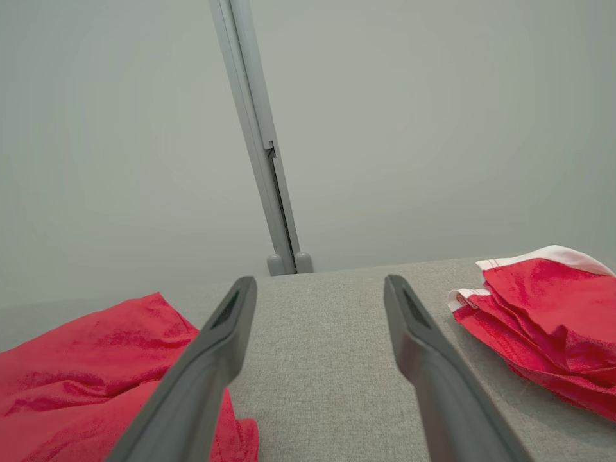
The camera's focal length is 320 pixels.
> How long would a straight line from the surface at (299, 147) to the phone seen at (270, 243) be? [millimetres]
Can't see any phone
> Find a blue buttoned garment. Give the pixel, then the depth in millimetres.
Not visible
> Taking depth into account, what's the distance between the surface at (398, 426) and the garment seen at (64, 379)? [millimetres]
242 mm
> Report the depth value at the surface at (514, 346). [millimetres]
206 mm
